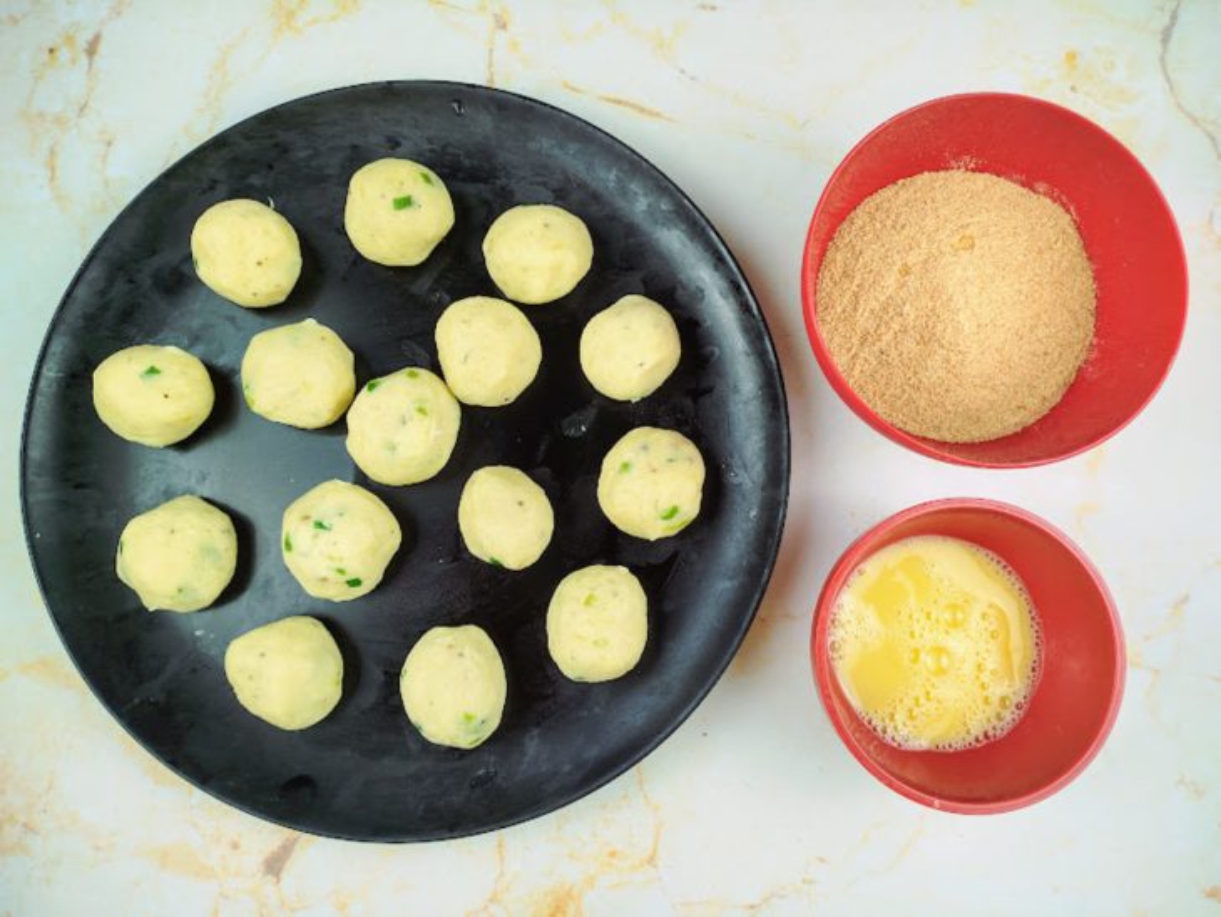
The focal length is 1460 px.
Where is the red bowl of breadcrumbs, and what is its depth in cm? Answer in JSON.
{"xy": [992, 280], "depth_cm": 50.9}
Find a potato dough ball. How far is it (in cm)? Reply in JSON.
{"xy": [454, 686], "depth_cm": 51.1}
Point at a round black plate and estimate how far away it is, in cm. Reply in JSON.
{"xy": [430, 564], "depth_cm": 54.4}
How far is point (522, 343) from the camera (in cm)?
52.6
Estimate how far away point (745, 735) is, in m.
0.560
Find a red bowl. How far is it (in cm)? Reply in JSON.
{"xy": [1103, 226], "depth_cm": 52.2}
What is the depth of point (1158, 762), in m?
0.562
